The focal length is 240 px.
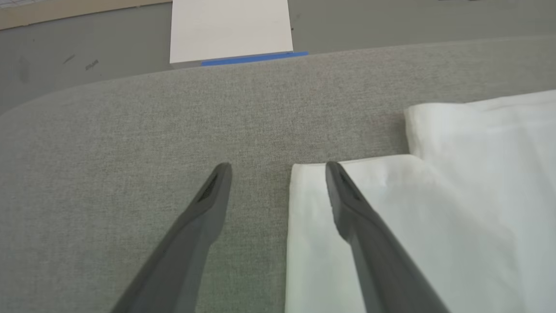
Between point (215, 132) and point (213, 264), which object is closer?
point (213, 264)

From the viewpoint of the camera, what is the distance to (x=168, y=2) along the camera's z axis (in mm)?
604

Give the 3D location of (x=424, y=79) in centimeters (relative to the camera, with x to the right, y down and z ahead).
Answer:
(9.8, -5.1, 15.9)

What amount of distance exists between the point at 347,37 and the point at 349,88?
51.5 centimetres

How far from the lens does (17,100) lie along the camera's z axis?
570 millimetres

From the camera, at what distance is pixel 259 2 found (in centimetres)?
43.8

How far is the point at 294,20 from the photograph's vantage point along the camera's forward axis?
603 millimetres

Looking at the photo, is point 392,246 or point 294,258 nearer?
point 392,246

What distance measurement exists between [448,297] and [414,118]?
9.7 cm

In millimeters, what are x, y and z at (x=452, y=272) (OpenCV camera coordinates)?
(89, 59, 121)

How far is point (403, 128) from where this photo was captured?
147mm

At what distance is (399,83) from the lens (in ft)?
0.520

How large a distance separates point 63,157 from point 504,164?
0.281m

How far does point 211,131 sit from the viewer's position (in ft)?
0.496

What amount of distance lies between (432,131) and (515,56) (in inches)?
4.19

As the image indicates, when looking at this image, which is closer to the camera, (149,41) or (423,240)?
(423,240)

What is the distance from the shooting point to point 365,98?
0.506 feet
